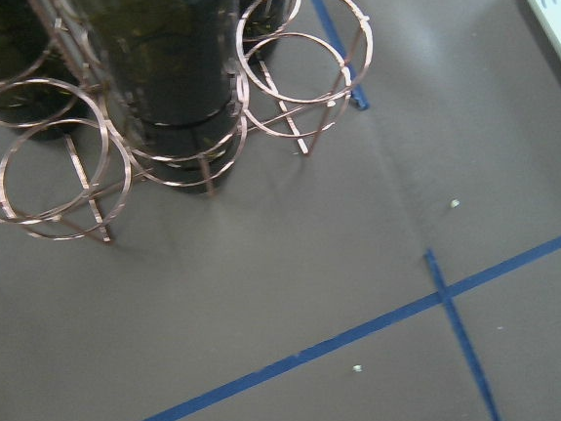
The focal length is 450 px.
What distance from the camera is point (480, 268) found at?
0.388 metres

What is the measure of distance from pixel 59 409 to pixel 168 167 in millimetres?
197

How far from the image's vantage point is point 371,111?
41.0 centimetres

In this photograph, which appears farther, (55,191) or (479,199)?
(479,199)

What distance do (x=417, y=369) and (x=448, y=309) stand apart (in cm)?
5.7

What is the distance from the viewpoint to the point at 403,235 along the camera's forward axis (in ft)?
1.273

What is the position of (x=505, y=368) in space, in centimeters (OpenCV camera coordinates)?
(18.6, 13.0, 37.2)

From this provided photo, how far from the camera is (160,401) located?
1.121 feet

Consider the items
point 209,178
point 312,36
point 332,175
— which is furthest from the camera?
point 312,36

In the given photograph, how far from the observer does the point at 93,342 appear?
13.61 inches

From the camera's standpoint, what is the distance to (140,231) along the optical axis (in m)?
0.367

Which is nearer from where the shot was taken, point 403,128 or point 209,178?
point 209,178

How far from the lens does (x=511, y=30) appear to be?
442mm

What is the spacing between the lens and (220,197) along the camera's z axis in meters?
0.379

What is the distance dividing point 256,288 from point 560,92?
0.344m

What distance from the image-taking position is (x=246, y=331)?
0.359m

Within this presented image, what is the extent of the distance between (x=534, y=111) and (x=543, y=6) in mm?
116

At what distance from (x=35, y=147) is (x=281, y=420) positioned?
0.964ft

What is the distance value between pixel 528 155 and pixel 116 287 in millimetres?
377

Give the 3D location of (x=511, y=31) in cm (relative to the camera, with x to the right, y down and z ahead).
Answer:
(22.6, -17.5, 44.2)

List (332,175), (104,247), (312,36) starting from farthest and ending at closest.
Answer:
(312,36), (332,175), (104,247)

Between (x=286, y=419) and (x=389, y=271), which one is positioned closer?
(x=286, y=419)

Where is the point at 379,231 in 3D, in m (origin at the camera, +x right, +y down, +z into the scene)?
(0.084, 0.018, 0.386)
